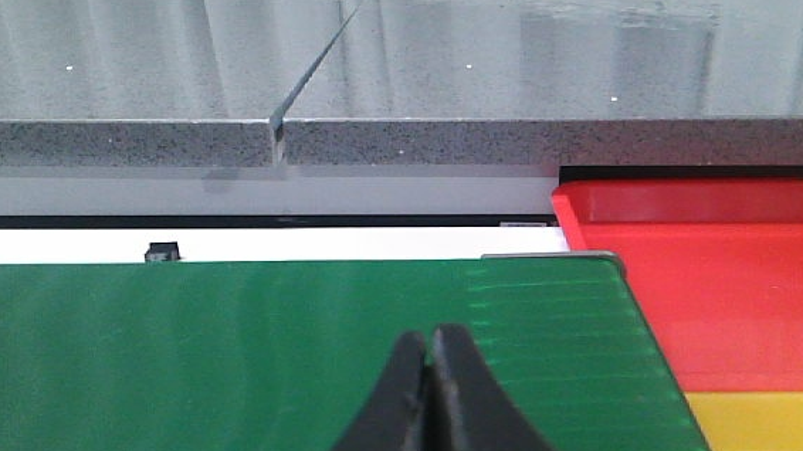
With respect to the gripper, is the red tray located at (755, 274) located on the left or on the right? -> right
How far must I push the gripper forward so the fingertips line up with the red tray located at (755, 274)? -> about 0.334 m
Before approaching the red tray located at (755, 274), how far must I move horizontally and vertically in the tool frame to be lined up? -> right by 0.228 m and down by 0.152 m
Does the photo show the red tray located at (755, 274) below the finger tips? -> no
